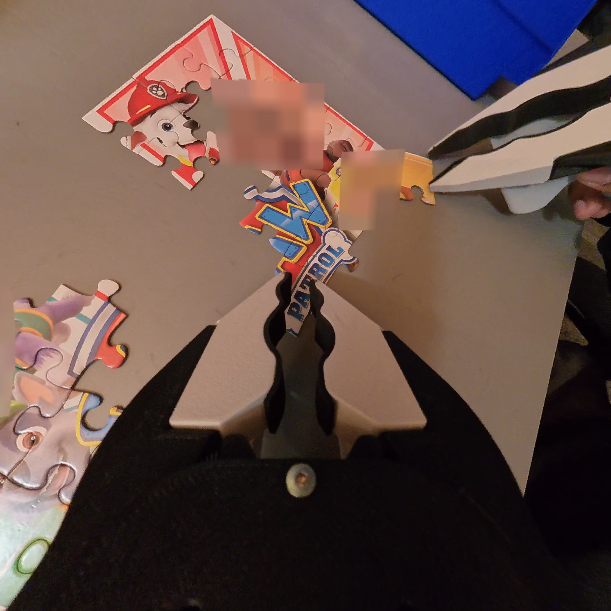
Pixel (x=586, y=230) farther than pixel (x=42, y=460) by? 12.8 centimeters
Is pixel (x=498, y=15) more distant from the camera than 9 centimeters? yes
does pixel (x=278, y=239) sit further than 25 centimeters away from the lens no
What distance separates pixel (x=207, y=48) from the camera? 16.9 centimeters
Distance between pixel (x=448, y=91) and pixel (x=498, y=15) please 4.9 centimeters
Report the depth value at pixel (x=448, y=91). 22.3 centimeters
